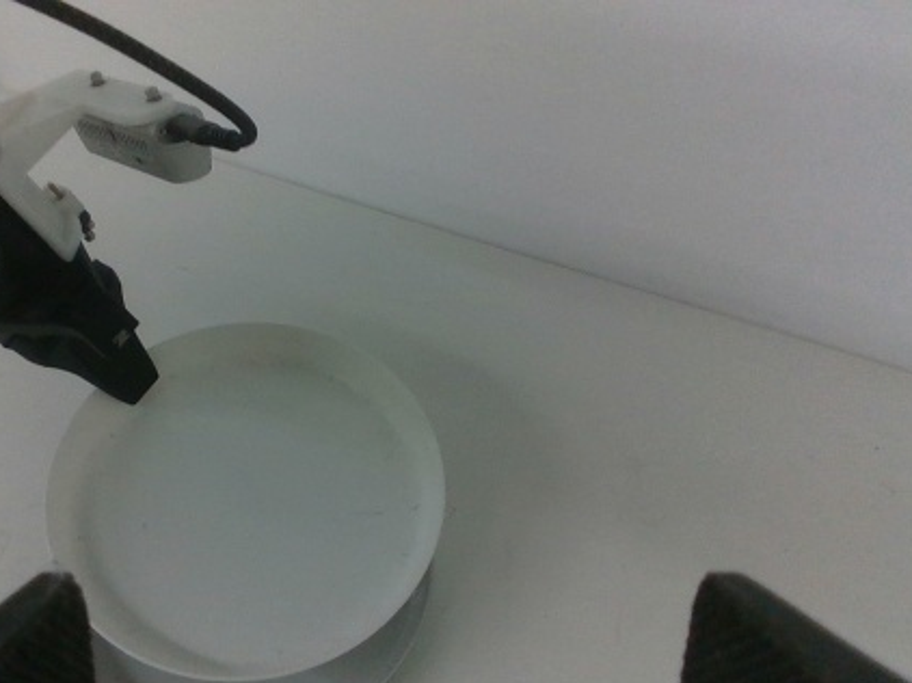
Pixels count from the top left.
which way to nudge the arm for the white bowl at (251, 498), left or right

left

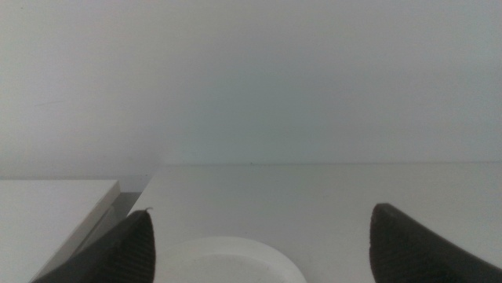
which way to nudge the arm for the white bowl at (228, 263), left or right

left

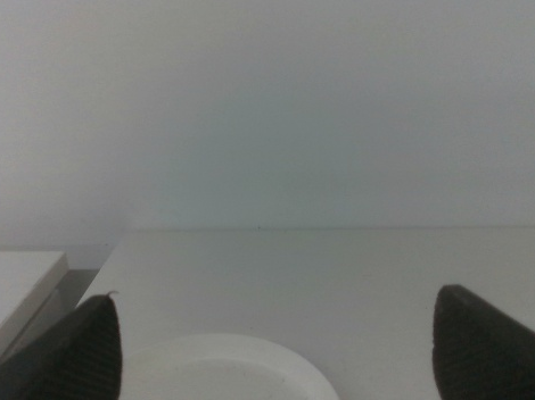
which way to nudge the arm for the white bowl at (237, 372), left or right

left

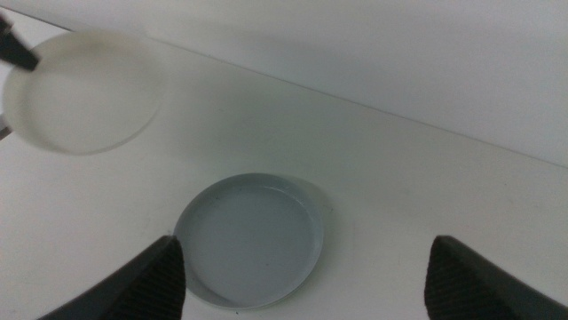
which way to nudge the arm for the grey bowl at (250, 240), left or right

left

